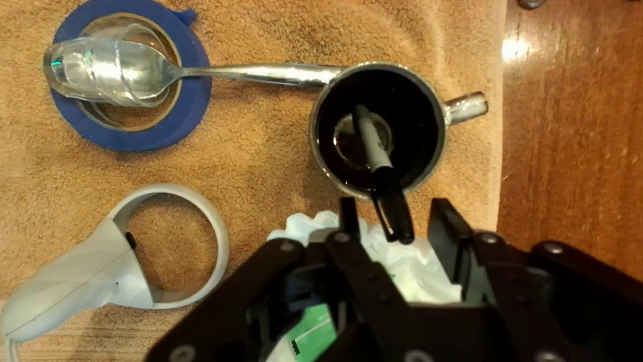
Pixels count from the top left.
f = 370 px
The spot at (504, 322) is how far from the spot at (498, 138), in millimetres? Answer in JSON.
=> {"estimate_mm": 228}
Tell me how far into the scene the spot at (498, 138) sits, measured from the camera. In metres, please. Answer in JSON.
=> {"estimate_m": 0.279}
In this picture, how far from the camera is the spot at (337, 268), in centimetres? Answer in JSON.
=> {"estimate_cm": 10.6}
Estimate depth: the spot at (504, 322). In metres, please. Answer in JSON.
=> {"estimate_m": 0.080}
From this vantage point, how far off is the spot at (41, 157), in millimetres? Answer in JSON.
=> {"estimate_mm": 287}
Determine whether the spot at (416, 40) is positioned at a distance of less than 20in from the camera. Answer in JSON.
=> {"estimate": true}
